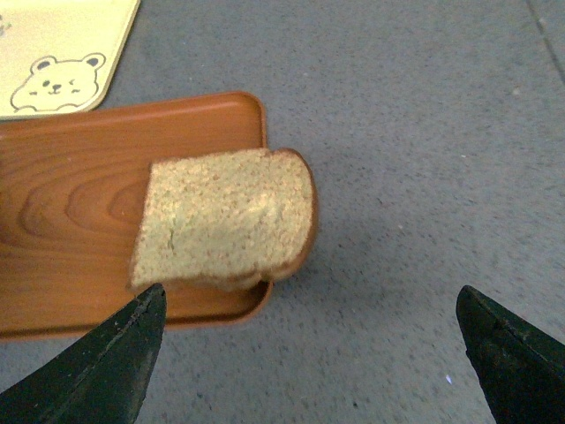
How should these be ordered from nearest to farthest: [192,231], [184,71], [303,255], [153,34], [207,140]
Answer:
[303,255]
[192,231]
[207,140]
[184,71]
[153,34]

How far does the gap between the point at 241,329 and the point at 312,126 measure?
192 mm

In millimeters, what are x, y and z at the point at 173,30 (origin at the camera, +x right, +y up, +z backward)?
(-133, 226, -425)

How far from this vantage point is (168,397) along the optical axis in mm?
238

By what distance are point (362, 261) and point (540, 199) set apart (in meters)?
0.150

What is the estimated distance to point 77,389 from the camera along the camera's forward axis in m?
0.063

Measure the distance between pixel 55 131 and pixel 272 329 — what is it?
30.9 centimetres

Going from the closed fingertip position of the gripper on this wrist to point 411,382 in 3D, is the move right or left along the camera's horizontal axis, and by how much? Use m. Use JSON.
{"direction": "right", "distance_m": 0.076}

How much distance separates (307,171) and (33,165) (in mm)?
280

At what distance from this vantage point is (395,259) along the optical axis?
26.5 centimetres

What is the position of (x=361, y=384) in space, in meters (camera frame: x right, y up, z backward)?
(0.052, -0.111, -0.230)

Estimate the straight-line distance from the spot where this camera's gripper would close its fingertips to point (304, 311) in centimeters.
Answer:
16.1

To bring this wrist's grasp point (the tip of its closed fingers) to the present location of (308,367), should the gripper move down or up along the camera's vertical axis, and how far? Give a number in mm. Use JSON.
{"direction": "down", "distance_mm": 80}

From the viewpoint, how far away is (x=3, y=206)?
1.077ft

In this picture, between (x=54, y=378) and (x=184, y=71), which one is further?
(x=184, y=71)

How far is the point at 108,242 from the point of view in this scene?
11.76 inches

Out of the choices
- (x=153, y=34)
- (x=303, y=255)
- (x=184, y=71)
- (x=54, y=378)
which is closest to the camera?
(x=54, y=378)

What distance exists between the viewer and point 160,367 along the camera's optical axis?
0.814ft

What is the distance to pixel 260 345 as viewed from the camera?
0.809ft

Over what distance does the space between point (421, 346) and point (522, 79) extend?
0.894 feet

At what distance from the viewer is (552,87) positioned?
0.323 metres

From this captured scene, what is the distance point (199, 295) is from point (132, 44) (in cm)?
33.0

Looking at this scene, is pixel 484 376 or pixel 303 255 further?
pixel 303 255

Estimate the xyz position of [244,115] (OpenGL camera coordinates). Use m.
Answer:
(-0.037, 0.099, -0.345)

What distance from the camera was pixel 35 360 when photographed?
0.261 m

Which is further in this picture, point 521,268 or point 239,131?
point 239,131

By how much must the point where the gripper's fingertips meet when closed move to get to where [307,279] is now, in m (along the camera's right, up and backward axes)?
(0.011, -0.025, -0.165)
